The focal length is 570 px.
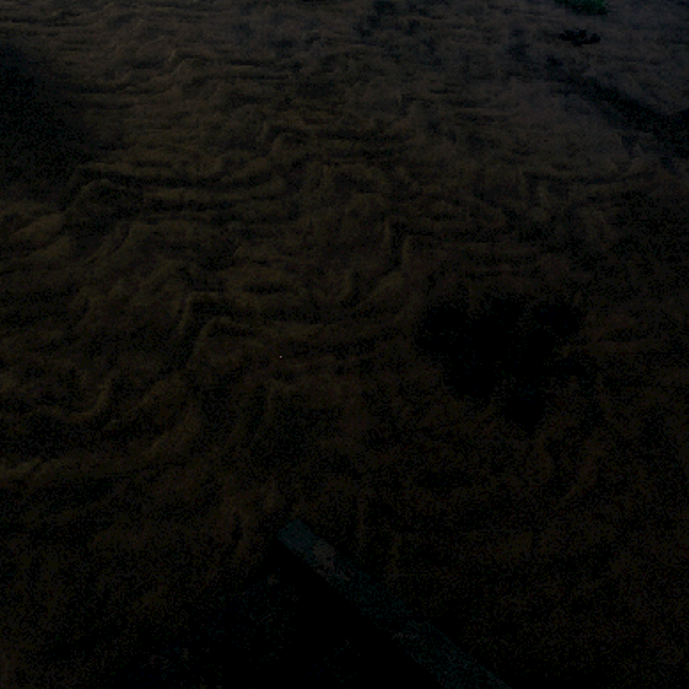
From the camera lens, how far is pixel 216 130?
4157 mm

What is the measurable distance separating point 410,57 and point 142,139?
303 centimetres

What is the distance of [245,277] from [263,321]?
13.5 inches

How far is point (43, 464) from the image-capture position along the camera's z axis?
7.30 feet

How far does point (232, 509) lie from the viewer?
2.22 meters

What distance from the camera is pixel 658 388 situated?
2.82m

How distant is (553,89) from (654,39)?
274 cm

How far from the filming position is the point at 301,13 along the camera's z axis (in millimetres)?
5996

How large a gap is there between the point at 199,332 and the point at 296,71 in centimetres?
324

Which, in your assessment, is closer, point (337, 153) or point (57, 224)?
point (57, 224)

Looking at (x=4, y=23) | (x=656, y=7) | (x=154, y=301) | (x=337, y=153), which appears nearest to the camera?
(x=154, y=301)

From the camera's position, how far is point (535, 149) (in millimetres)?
4631

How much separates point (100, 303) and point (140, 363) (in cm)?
45

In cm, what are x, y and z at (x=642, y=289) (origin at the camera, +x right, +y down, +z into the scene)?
(178, -33, 338)

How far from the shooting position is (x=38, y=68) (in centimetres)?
439

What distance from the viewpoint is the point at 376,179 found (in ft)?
13.1

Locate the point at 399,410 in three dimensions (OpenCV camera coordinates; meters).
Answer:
(0.26, 0.30, 2.67)

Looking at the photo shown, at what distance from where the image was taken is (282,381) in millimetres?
2684

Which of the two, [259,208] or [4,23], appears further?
[4,23]

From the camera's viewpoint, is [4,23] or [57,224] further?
[4,23]

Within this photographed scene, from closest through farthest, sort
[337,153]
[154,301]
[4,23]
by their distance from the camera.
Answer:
[154,301], [337,153], [4,23]

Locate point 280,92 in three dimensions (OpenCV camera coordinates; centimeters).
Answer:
(-53, -210, 468)

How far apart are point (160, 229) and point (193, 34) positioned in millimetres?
2978
